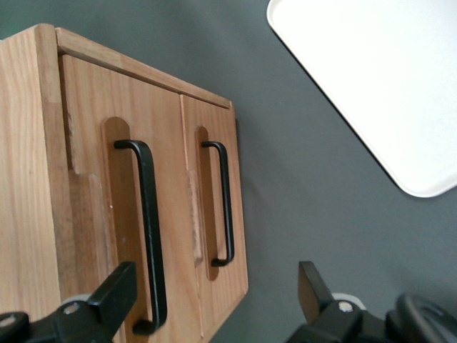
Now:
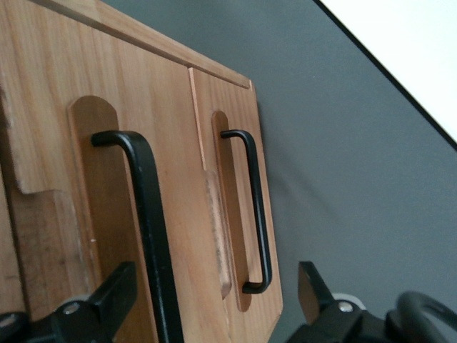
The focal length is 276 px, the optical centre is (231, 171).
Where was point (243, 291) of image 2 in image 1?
[212, 265]
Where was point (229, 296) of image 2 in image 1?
[200, 267]
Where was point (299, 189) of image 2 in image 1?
[265, 191]
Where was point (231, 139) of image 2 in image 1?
[209, 148]
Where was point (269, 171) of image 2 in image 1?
[242, 175]
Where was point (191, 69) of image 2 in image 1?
[181, 95]
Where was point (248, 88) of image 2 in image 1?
[228, 108]
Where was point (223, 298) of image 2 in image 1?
[195, 267]
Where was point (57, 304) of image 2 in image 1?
[90, 241]
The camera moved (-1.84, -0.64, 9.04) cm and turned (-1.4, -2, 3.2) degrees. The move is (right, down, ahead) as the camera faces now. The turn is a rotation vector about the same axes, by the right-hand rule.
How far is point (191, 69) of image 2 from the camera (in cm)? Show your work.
Match in image 1: (181, 95)
Lens distortion: small
Without the rotation = (181, 95) rotated by (1.4, 2, -3.2) degrees = (186, 91)
Parallax in y = 91 - 69 = 22 px
Pixels from centre = 91 - 171 = -80 px
Depth = (focal length * move down - pixels from centre * move ahead) / parallax = (276 * (-0.64) - (-80) * 9.04) / 22 = (-176.64 - (-723.2)) / 22 = 546.56 / 22 = 24.8 cm
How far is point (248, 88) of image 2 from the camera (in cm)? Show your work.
Match in image 1: (228, 108)
Lens distortion: small
Without the rotation = (228, 108) rotated by (1.4, 2, -3.2) degrees = (234, 101)
Parallax in x = 234 - 248 = -14 px
Pixels from centre = 234 - 231 = 3 px
Depth = (focal length * move right - pixels from centre * move ahead) / parallax = (276 * (-1.84) - 3 * 9.04) / (-14) = (-507.84 - 27.12) / (-14) = -534.96 / (-14) = 38.2 cm
